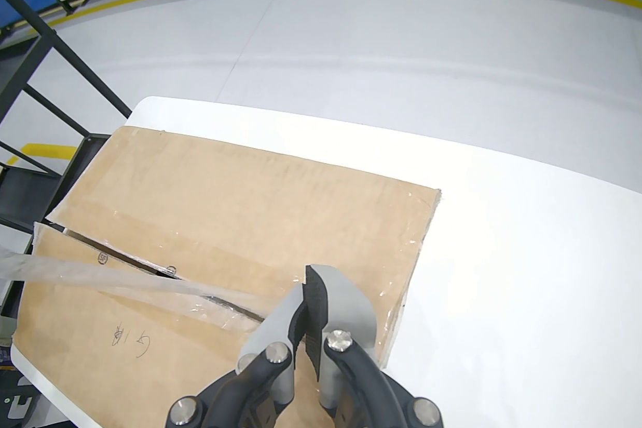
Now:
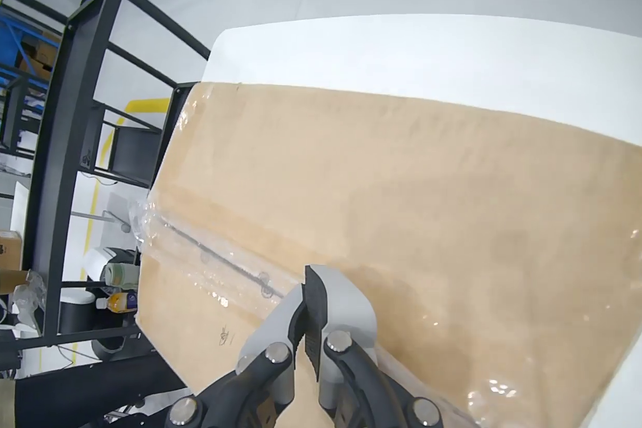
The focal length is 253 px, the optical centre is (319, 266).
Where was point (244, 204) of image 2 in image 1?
[155, 214]
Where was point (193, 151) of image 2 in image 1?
[112, 175]
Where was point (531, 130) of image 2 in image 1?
[348, 173]
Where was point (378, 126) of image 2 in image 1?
[263, 167]
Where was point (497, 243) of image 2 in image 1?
[330, 231]
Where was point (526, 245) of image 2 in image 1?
[344, 231]
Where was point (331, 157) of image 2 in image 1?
[231, 184]
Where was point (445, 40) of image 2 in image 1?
[325, 133]
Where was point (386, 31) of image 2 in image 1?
[286, 122]
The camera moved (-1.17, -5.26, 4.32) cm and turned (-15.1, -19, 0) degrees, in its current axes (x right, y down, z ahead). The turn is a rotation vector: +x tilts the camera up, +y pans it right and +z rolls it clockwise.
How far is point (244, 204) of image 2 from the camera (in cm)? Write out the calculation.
Match in image 1: (155, 214)
Lens distortion: small
With the camera's turn undone = (155, 214) rotated by (15.1, 19, 0) degrees = (248, 152)
Shift in y = 152 - 204 = -52 px
Pixels from centre = 152 - 266 = -114 px
Depth = (focal length * move down - pixels from centre * move ahead) / shift = (253 * (-5.26) - (-114) * 4.32) / (-52) = (-1330.78 - (-492.48)) / (-52) = -838.3 / (-52) = 16.1 cm
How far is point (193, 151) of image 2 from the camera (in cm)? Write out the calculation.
Match in image 1: (112, 175)
Lens distortion: too large to triangulate
Estimated depth ≈ 18.9 cm
